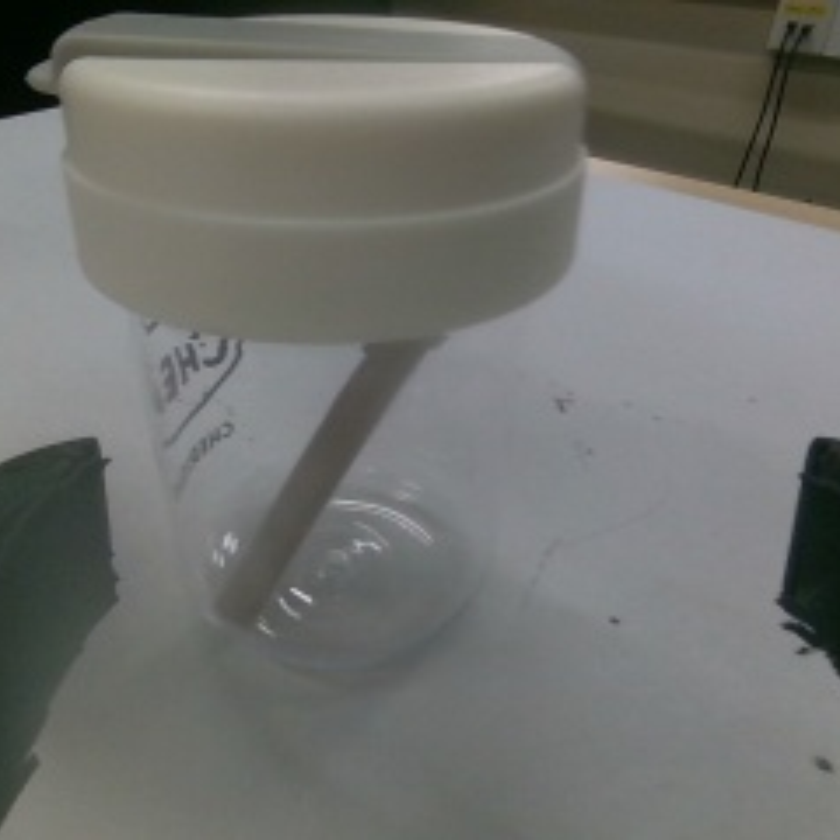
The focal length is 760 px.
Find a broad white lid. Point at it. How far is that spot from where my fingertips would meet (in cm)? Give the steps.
Where the fingertips would meet: at (440, 463), depth ≈ 11.2 cm
Broad white lid: at (327, 201), depth ≈ 9.0 cm
Ahead = object depth - fingertip depth = 9.0 - 11.2 = -2.2 cm
Right of the fingertips ≈ -1.5 cm
Down from the fingertips ≈ -3.2 cm
Total distance = √(ahead² + right² + down²) = √((-2.2)² + (-1.5)² + (-3.2)²) = 4.2 cm
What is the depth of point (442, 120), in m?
0.09
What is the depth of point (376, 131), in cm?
8.7
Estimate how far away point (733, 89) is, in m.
1.33
